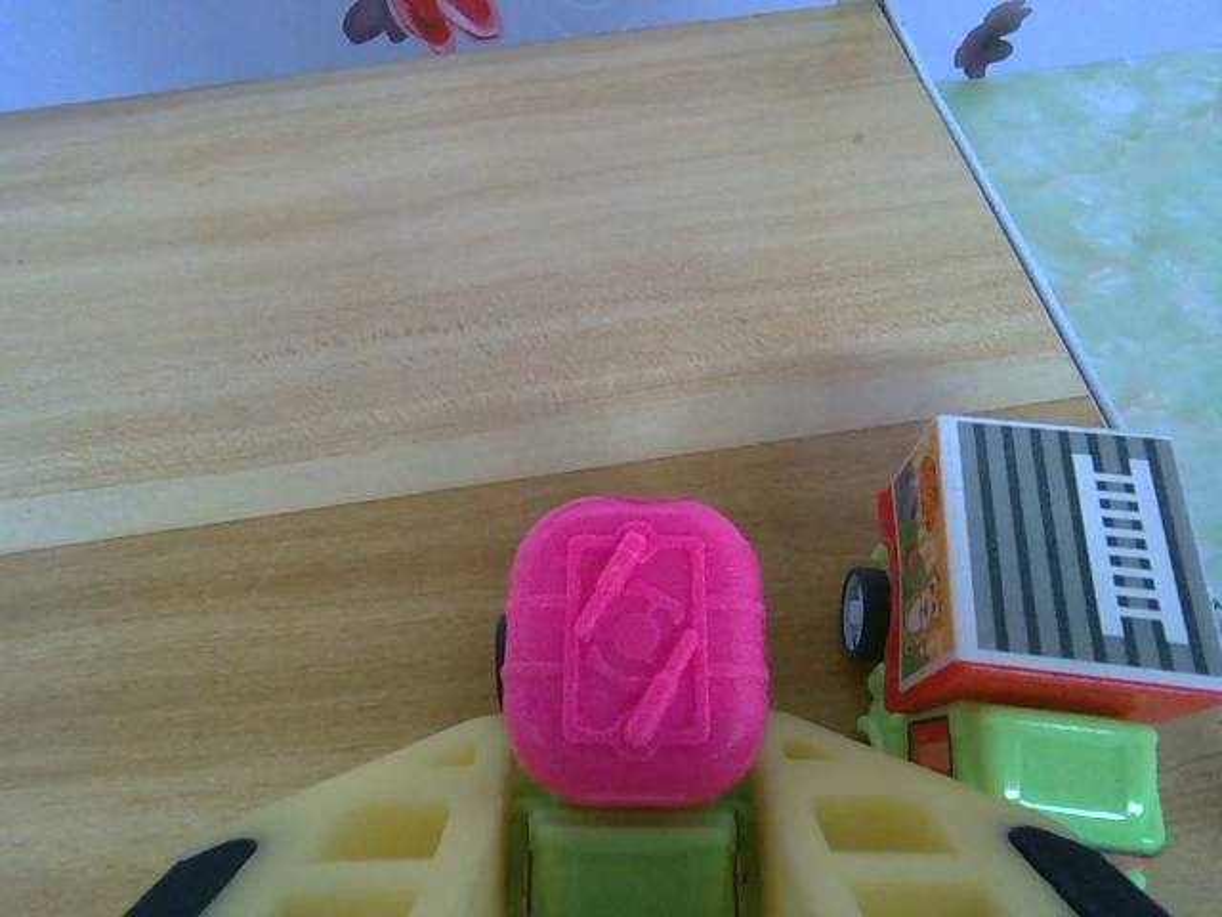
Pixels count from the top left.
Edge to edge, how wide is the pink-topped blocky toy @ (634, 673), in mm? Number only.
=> 24
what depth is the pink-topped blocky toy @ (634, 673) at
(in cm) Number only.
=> 6.7
